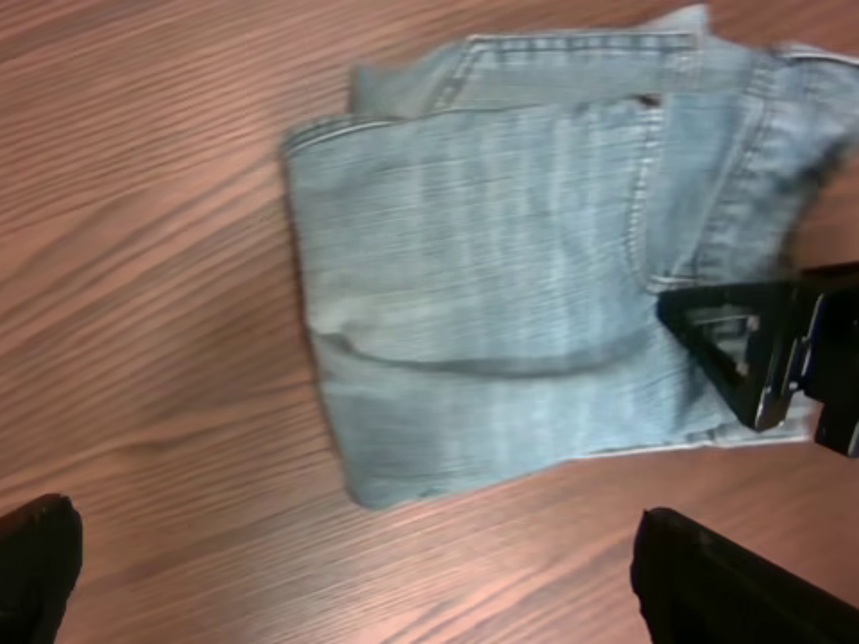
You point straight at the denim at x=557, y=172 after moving 104 millimeters to the right and 9 millimeters up.
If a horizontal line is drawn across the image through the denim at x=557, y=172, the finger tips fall below it.
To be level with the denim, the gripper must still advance 241 millimeters.
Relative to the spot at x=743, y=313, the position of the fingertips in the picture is lower.
